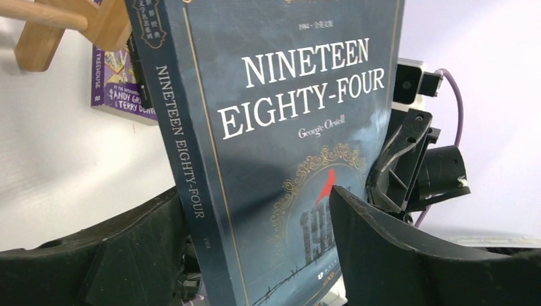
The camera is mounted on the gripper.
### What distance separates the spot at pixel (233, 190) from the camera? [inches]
Roughly 5 in.

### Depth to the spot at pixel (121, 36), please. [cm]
Approximately 27 cm.

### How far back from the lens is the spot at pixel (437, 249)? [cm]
It's 7 cm away.

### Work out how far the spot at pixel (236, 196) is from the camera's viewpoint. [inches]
The spot at pixel (236, 196) sits about 5 in away.

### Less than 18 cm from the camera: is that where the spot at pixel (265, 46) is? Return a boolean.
True

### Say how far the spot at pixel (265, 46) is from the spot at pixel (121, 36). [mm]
208 mm

